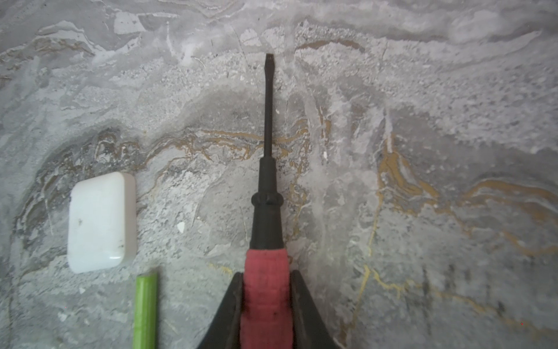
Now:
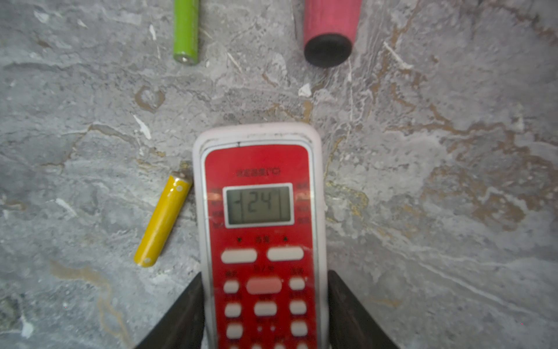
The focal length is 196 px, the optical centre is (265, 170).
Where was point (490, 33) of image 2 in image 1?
[447, 328]
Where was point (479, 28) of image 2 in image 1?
[433, 322]
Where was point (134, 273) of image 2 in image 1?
out of view
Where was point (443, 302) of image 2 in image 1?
out of view
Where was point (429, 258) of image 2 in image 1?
out of view
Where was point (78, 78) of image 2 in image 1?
out of view
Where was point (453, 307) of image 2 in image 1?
out of view
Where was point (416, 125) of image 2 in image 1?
out of view
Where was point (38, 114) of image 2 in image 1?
out of view
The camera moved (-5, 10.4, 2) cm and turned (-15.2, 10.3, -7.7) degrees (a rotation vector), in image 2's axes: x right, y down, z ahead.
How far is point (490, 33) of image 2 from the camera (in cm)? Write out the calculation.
Match in image 1: (447, 328)
Lens distortion: small, but non-square pixels can throw off triangulation
Depth ≈ 8.9 cm
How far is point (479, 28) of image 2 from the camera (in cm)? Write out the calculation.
Match in image 1: (433, 322)
Lens distortion: small, but non-square pixels can throw off triangulation
Depth ≈ 8.9 cm
